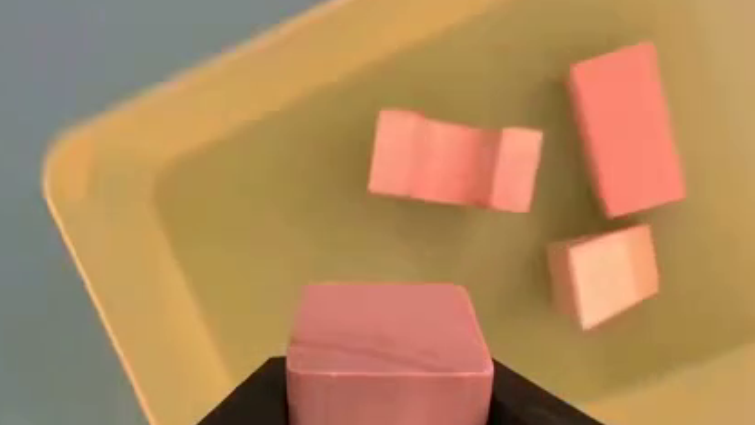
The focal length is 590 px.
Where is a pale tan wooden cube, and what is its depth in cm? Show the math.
Position in the image: (607, 276)
Opposite edges: (597, 237), (614, 317)
Size in the image = √((614 - 597)² + (317 - 237)²) = 82 px
Actual size ≈ 3.1 cm
Depth = focal length × actual size / size in the image = 590 × 3.1 / 82 = 22.3 cm
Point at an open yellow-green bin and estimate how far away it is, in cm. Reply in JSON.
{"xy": [93, 184], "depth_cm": 22.8}
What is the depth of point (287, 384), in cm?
8.6
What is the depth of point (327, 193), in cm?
26.4
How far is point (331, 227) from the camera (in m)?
0.266
